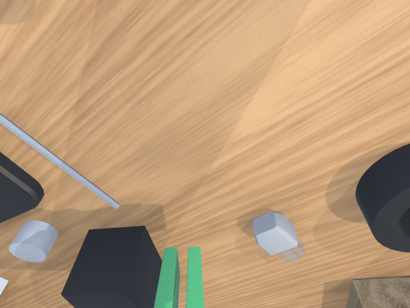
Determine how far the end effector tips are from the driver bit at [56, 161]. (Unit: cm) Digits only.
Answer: 7.3
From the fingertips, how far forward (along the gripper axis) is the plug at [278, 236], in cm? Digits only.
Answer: 1.2
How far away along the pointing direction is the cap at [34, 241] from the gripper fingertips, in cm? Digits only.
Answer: 2.0
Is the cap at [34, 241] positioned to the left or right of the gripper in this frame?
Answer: left
